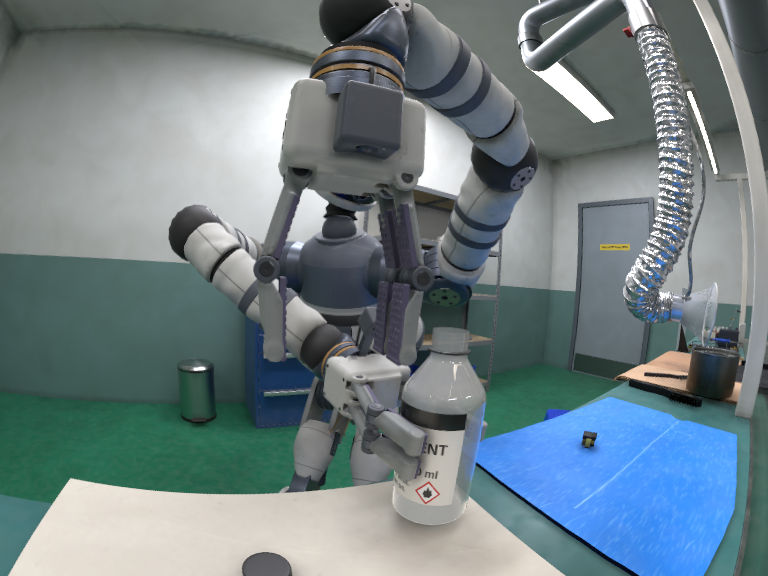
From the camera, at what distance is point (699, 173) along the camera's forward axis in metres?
2.353

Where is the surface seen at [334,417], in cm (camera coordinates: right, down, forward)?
(-12.5, 32.7, 81.2)

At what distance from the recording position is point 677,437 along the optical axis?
0.371m

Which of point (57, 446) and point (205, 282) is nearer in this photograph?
point (57, 446)

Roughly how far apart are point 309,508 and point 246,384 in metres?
2.184

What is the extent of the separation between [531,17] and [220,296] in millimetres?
2356

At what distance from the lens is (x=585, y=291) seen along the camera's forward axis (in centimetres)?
365.6

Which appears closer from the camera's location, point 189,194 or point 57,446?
point 57,446

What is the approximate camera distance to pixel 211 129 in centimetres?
203.4

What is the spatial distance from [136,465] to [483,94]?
190.0 centimetres

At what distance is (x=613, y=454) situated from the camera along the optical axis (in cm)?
36.2

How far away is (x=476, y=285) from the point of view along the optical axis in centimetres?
339.5

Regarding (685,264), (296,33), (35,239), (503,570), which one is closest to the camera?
(503,570)

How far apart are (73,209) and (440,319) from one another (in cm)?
318.0

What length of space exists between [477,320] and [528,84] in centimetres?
237.5

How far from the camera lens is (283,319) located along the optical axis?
0.601 ft

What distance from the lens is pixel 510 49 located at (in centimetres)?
202.2

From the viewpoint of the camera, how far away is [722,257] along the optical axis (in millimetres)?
2192

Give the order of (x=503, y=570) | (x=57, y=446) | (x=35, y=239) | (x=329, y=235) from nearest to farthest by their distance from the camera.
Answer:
(x=503, y=570)
(x=329, y=235)
(x=57, y=446)
(x=35, y=239)

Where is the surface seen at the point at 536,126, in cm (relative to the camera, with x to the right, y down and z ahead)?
(169.5, -179.5, 323.0)

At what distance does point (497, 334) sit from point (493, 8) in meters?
3.130

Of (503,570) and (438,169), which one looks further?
(438,169)

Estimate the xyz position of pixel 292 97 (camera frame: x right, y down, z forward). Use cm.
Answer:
(-5.1, -10.6, 16.4)
